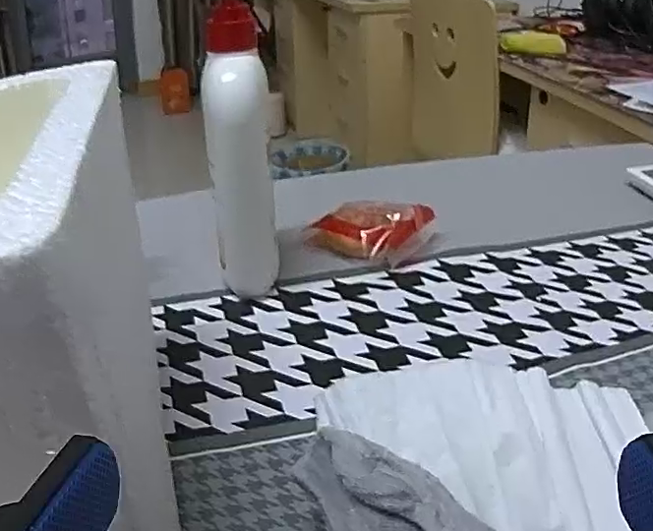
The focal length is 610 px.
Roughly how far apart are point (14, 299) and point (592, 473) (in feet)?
0.689

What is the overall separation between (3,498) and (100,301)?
0.057m

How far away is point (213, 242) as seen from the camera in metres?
0.427

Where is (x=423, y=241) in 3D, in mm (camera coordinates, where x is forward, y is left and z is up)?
(396, -64, 16)

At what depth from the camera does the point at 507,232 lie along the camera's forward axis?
1.399 feet

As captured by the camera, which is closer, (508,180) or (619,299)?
(619,299)

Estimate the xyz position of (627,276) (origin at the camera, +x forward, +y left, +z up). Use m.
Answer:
(0.374, -0.203, -0.008)

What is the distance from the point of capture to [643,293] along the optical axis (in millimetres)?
356

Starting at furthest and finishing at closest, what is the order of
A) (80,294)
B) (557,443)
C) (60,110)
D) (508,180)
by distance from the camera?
(508,180)
(557,443)
(60,110)
(80,294)

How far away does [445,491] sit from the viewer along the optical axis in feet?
0.609

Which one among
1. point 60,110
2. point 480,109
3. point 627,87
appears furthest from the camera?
point 480,109

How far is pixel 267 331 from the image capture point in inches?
13.26

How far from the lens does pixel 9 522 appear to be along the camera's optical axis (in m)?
0.077

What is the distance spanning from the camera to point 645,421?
24.7 cm

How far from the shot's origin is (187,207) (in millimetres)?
470

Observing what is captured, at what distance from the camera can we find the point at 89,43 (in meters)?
3.462

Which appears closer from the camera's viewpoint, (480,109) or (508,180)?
(508,180)

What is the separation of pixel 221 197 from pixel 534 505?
22.6cm

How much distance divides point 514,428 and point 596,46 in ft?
3.739

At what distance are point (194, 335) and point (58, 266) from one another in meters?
0.230

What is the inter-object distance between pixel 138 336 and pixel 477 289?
22.2 centimetres

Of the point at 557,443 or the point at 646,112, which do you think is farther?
the point at 646,112

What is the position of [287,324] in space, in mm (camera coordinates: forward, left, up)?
(342, 22, -34)
